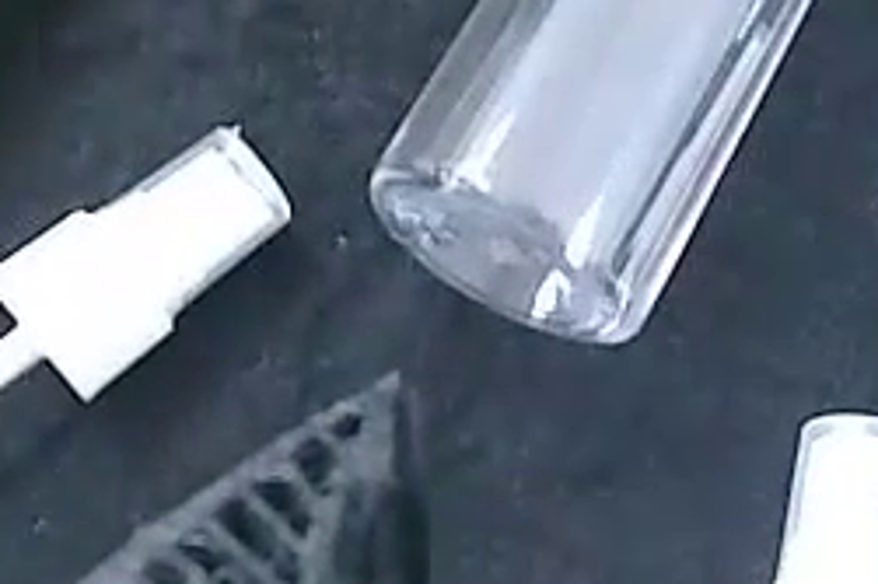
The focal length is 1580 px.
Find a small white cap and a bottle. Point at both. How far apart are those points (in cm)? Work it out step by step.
Small white cap: pixel (96, 292), depth ≈ 21.6 cm
Bottle: pixel (547, 180), depth ≈ 20.2 cm
Gap across the image ≈ 6.3 cm
Depth gap = 21.6 − 20.2 = 1.4 cm
Distance = √(gap across the image² + depth gap²) = √(6.3² + 1.4²) = 6.5 cm
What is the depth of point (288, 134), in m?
0.242
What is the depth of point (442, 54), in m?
0.244
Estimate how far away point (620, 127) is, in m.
0.206
